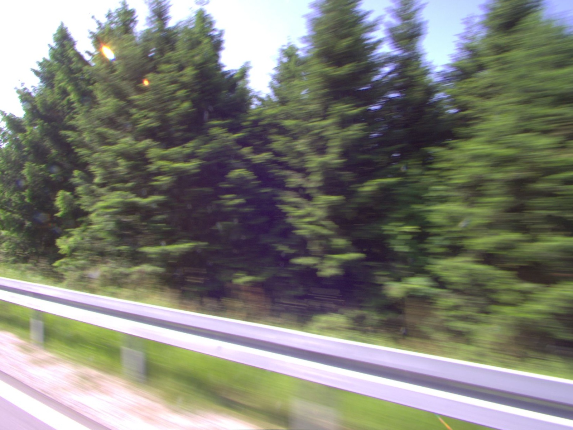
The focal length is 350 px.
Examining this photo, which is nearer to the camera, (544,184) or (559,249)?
(559,249)

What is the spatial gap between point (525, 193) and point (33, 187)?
19.7 metres

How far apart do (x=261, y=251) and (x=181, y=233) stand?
103 inches

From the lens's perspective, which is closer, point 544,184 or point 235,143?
point 544,184

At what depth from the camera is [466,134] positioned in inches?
426

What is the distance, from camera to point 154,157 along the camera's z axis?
11069mm

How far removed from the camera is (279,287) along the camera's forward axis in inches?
401

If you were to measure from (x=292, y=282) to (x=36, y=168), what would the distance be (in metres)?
14.2

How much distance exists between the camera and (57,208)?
1668 centimetres

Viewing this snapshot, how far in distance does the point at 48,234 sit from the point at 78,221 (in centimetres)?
199

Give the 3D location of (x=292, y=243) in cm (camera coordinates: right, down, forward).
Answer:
(15, 79, 1012)

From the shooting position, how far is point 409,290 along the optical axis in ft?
27.5

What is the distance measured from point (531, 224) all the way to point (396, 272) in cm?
318

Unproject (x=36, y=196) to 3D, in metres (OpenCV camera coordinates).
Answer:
(-12.58, -0.91, 17.17)

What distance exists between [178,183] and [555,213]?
887 cm

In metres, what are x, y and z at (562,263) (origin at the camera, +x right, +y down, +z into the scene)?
(4.96, 0.84, 6.53)

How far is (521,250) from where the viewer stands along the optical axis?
22.7 feet

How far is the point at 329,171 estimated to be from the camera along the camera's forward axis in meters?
9.56

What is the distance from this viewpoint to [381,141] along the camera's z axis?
11354mm

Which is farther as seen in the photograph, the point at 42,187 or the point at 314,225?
the point at 42,187

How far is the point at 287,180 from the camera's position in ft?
35.3

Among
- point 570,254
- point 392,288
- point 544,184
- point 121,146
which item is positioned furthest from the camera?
point 121,146

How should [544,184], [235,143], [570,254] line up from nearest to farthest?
[570,254]
[544,184]
[235,143]
